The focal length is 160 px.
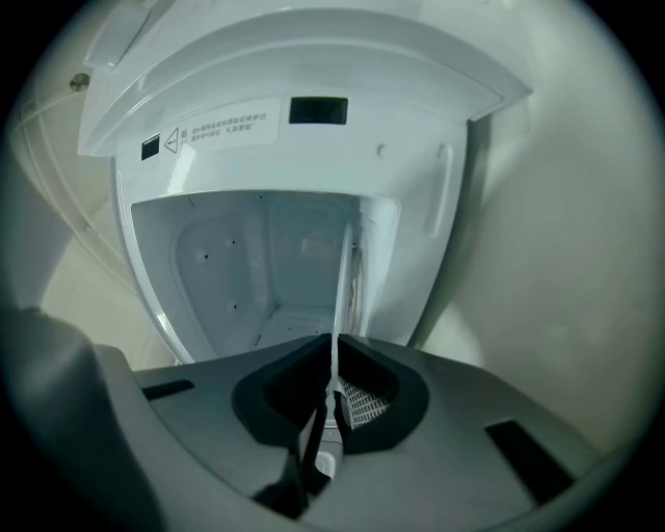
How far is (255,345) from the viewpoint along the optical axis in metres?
0.27

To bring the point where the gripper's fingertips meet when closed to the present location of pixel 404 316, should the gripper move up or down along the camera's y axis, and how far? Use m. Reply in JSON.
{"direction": "up", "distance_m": 0.023}

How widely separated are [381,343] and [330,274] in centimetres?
27.2

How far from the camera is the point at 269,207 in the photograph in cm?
29.8

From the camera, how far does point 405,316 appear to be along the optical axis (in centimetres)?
8.1

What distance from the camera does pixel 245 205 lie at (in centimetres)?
23.9

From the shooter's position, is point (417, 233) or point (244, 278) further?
point (244, 278)

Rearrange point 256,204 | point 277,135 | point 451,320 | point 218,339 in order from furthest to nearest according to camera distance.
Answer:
point 256,204 > point 218,339 > point 451,320 > point 277,135

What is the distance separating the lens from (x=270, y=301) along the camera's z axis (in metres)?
0.36

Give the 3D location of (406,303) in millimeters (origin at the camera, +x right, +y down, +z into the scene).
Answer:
(38, 22, 77)

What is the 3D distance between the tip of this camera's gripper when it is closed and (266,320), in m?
0.29

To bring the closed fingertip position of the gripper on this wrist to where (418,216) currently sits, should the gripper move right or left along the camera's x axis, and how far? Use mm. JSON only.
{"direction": "right", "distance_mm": 42}

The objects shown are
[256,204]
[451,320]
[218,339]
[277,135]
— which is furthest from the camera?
[256,204]

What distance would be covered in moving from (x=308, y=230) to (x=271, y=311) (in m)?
0.22

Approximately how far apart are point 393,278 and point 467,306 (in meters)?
0.05

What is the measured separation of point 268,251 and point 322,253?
12.2cm

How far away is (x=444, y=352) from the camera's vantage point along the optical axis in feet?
0.26

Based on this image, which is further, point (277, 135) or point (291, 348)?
point (291, 348)

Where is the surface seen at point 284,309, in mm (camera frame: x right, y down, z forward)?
(-131, 120, 386)

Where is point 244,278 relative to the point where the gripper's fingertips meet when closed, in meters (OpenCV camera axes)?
(-0.166, -0.022, 0.169)

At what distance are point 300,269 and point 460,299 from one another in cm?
32.1

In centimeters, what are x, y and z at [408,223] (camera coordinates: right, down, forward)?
(3.1, -1.6, 6.1)

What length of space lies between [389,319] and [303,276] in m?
0.30

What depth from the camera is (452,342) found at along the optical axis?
2.95 inches

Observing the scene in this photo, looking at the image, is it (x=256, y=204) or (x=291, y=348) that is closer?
(x=291, y=348)

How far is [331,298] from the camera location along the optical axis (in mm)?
385

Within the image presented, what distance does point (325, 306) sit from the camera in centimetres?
39.5
